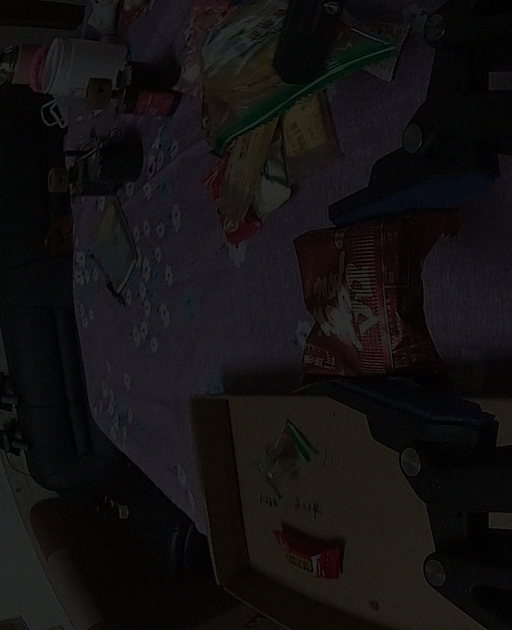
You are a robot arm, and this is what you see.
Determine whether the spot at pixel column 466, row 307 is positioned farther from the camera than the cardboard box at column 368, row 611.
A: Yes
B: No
B
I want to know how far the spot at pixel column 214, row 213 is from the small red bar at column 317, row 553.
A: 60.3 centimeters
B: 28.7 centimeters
B
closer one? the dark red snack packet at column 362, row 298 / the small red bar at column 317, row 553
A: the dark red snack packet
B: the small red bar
A
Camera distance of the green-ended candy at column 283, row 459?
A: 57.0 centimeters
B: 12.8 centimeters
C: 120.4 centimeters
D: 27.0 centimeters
D
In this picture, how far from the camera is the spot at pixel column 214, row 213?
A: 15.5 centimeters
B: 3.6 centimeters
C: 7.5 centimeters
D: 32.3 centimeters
D
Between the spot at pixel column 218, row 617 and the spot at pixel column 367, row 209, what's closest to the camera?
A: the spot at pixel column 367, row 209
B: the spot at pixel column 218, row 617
A
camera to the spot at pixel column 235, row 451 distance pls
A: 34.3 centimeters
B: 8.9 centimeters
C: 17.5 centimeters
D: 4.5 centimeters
A
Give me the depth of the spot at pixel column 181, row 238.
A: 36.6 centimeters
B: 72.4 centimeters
A
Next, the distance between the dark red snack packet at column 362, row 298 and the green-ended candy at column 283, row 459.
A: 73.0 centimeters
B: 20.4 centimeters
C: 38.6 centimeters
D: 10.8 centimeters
B
